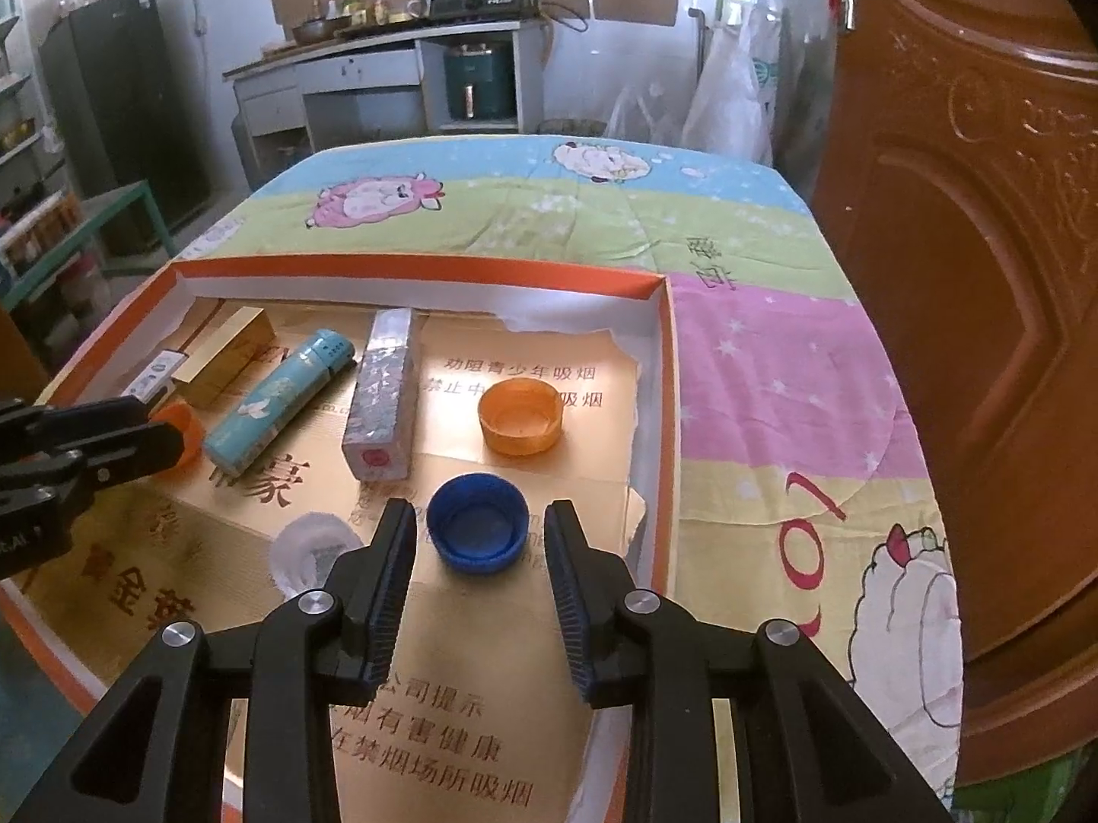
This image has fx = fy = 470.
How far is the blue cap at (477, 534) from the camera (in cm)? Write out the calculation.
Physical span ~ 3.1 cm
Edges: (477, 472), (477, 573)
Span in the image = 573 - 472 = 101 px
Distance from the camera = focal length * physical span / span in the image = 470 * 3.1 / 101 = 14.4 cm
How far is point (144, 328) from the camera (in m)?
0.241
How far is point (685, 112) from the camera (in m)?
1.427
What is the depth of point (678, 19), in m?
1.259
